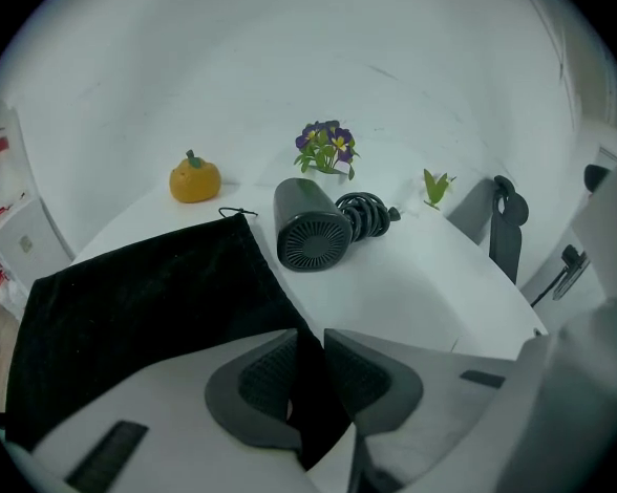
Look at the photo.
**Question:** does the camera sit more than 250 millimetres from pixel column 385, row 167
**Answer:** yep

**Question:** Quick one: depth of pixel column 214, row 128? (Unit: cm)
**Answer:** about 26.6 centimetres

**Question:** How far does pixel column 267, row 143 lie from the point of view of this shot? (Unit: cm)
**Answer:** about 30.7 centimetres

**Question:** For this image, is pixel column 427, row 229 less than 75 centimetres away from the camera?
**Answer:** yep

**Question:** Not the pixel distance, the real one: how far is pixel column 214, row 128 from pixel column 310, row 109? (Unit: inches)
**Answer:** about 8.1 inches

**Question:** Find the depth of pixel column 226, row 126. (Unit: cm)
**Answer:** about 27.0 centimetres

